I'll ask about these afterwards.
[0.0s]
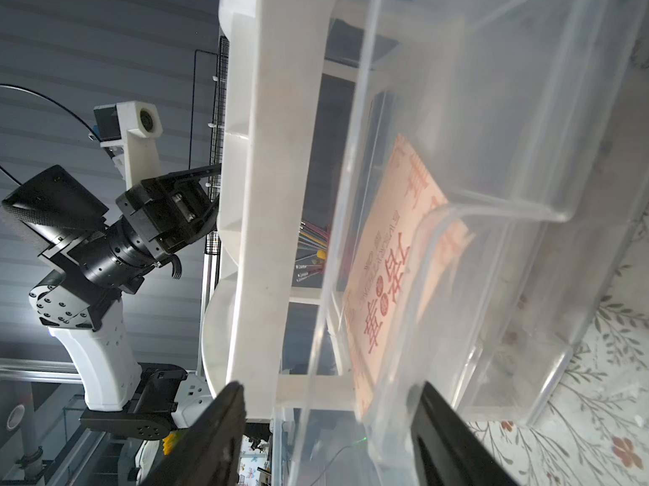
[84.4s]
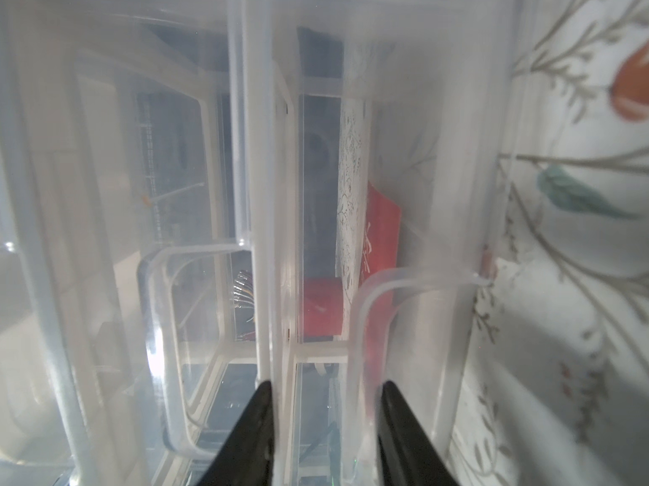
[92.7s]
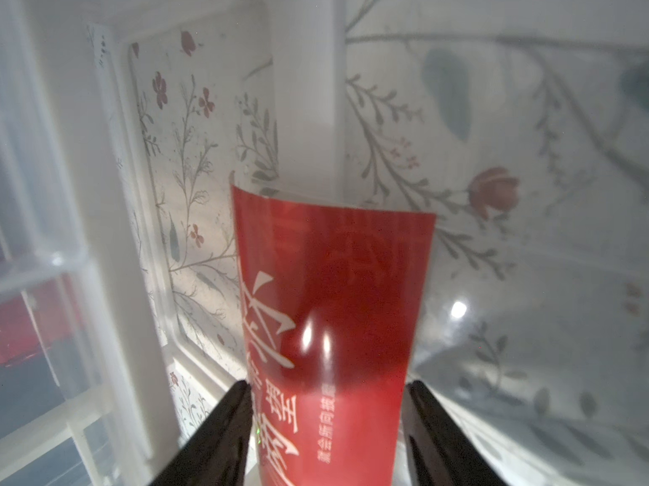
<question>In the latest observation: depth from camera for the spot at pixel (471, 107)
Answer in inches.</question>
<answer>Around 2.7 in.</answer>
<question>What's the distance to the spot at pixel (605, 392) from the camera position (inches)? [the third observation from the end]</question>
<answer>Depth: 6.7 in.</answer>
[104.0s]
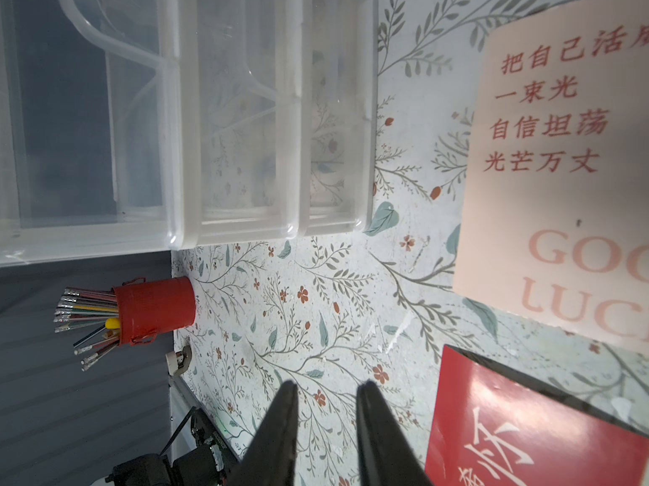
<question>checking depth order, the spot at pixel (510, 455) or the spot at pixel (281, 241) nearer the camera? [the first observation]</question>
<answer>The spot at pixel (281, 241), by the look of it.</answer>
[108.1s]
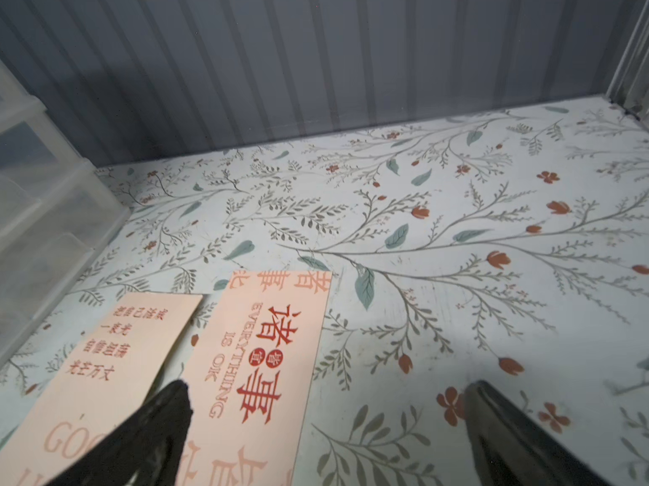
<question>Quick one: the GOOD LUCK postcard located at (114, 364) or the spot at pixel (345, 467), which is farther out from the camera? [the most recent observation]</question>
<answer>the GOOD LUCK postcard located at (114, 364)</answer>
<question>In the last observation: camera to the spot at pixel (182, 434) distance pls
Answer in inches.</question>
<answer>It's about 3.7 in away.</answer>
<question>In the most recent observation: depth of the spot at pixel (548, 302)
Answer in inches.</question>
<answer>That's 7.0 in.</answer>
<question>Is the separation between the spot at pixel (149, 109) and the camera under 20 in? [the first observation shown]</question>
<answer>Yes.</answer>
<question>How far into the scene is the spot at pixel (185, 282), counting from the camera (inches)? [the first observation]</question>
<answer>It's about 27.2 in away.</answer>
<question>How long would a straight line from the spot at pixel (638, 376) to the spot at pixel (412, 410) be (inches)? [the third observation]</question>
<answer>I get 2.1 in.</answer>
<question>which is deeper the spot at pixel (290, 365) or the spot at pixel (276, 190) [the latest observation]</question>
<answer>It would be the spot at pixel (276, 190).</answer>
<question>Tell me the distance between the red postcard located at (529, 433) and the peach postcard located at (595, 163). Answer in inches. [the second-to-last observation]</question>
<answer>It comes to 5.3 in.</answer>
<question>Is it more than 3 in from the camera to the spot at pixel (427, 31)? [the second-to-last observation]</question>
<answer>Yes.</answer>
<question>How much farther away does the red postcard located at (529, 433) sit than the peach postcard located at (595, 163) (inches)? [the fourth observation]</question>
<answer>That's about 1.0 in.</answer>
